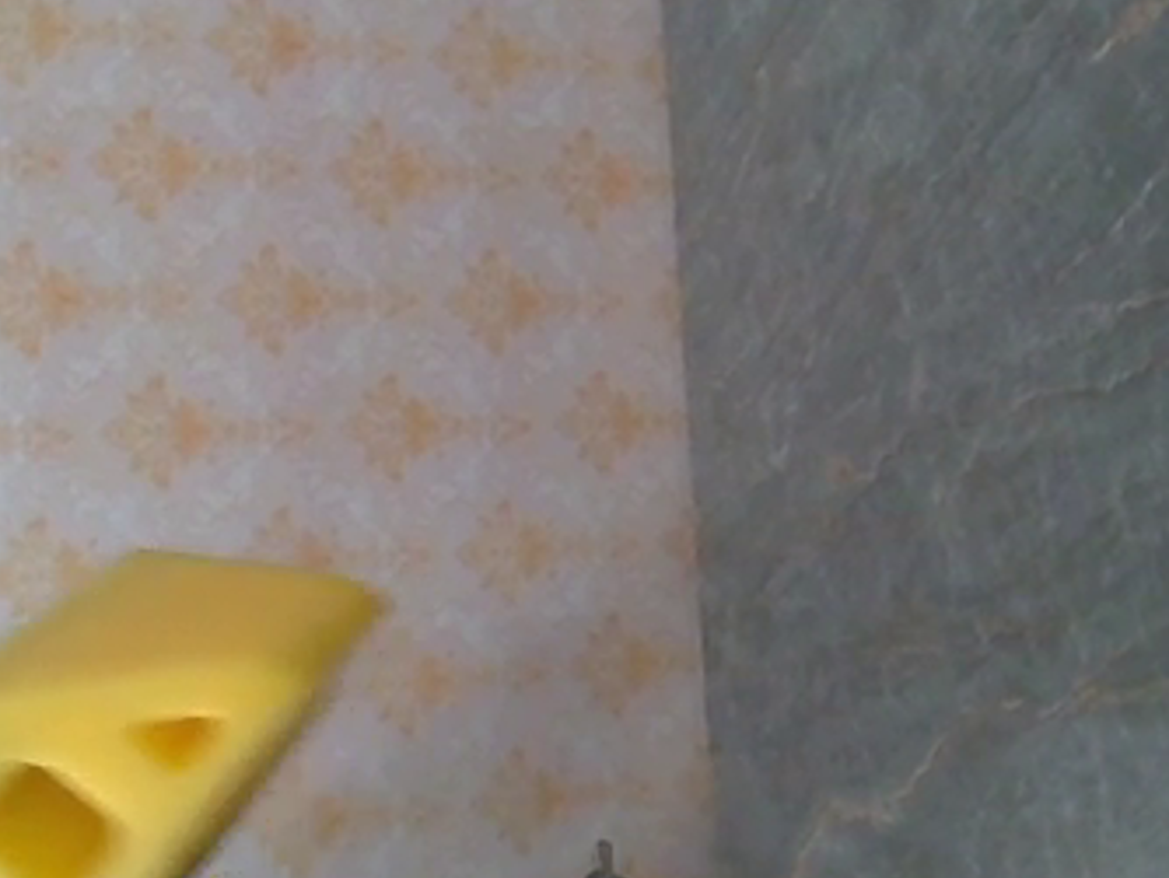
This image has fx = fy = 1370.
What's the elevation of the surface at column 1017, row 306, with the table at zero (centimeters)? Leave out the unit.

0.0

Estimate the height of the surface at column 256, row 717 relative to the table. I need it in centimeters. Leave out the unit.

27.7

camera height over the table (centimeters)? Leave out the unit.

28.4

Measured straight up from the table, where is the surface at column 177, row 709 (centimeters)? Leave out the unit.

28.3

